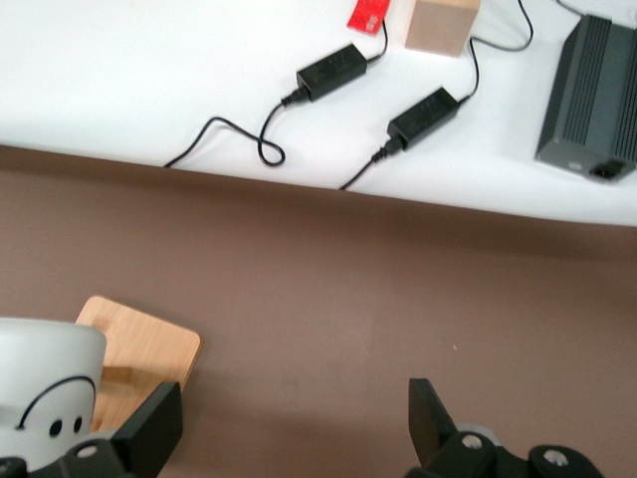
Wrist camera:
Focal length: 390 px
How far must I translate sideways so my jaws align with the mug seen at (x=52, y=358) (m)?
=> My estimate is 0.144 m left.
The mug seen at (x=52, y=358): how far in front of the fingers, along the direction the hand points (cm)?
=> 5.4 cm or so.
